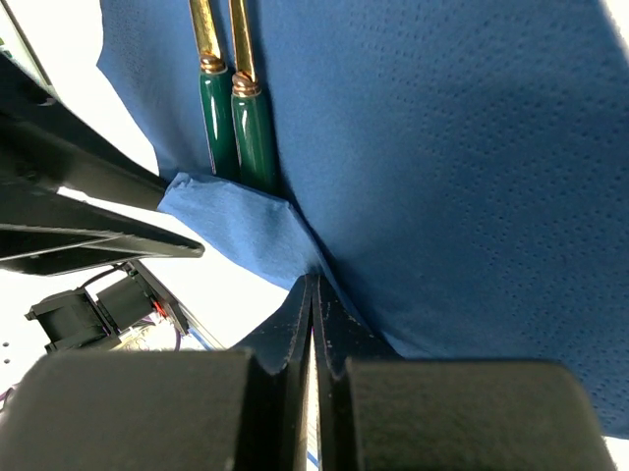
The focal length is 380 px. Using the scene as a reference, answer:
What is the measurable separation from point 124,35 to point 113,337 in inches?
16.42

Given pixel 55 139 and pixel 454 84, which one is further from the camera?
pixel 55 139

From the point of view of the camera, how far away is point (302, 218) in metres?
0.137

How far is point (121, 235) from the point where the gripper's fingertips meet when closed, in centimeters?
7.8

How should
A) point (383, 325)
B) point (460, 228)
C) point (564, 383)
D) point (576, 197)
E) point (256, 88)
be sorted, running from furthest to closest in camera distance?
1. point (383, 325)
2. point (256, 88)
3. point (460, 228)
4. point (576, 197)
5. point (564, 383)

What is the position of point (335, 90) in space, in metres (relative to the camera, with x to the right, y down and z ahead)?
(0.005, -0.038, 0.098)

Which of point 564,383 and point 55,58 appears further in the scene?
point 55,58

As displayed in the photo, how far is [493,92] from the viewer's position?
7.0 centimetres

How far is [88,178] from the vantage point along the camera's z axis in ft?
0.509

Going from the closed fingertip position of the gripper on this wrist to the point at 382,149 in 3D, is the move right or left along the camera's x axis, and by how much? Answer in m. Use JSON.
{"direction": "right", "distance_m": 0.018}

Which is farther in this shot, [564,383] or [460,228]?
[460,228]

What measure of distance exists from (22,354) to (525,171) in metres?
0.507

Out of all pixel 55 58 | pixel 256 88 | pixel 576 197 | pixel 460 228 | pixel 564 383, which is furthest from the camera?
pixel 55 58

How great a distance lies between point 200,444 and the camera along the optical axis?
0.030 metres

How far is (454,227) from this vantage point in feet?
0.303

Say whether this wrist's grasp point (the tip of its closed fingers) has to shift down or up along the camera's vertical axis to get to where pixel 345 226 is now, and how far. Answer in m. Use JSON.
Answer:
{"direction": "up", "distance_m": 0.022}

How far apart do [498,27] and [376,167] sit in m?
0.043

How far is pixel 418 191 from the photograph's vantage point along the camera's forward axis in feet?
0.312

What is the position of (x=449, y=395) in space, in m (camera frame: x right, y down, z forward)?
(0.011, 0.013, 0.032)

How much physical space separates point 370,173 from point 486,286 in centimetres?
4.2

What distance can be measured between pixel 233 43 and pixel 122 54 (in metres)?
0.098

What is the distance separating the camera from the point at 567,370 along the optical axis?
3.4 cm

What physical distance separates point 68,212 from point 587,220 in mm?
154

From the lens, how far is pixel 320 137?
0.110 m

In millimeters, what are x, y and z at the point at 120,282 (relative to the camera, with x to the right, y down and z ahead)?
(-260, 55, 507)

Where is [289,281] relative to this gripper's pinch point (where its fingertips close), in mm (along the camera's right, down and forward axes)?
(-9, -1, 8)

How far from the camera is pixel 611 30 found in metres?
0.054
